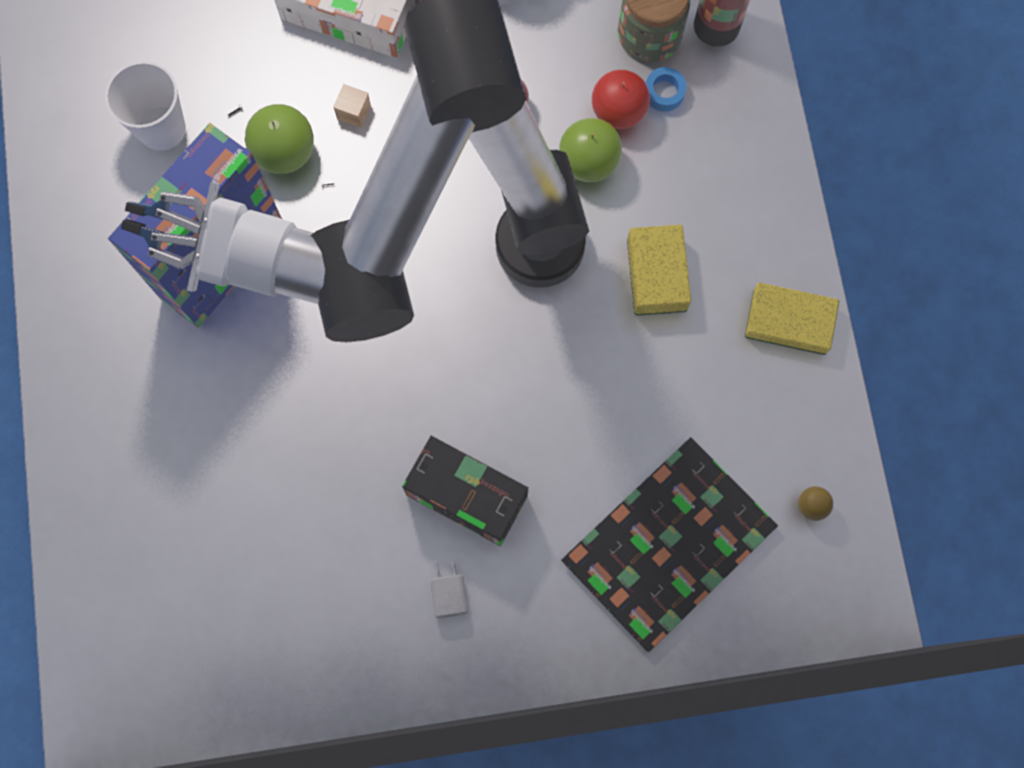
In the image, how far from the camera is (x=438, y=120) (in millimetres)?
1076

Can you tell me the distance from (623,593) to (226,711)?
46.4 cm

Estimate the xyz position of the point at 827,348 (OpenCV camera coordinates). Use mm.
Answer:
(371, -42, 1526)

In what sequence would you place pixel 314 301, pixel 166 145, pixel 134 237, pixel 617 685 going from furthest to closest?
1. pixel 166 145
2. pixel 617 685
3. pixel 134 237
4. pixel 314 301

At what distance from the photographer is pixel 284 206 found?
159.4cm

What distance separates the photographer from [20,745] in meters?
2.355

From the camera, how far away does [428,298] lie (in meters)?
1.566

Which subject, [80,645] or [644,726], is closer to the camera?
[80,645]

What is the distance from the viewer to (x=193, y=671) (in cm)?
146.2

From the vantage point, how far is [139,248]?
1350mm

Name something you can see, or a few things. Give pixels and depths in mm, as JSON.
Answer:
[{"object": "cup", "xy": [146, 104], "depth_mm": 1606}]

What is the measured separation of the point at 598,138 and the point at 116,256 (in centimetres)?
60.0

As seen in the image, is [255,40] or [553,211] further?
[255,40]

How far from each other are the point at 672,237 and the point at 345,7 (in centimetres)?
48.8

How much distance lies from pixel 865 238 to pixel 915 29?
479 millimetres

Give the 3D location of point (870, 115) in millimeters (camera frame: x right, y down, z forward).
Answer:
(733, -549, 2652)

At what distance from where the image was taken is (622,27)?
1.604 m

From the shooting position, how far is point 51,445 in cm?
152.3
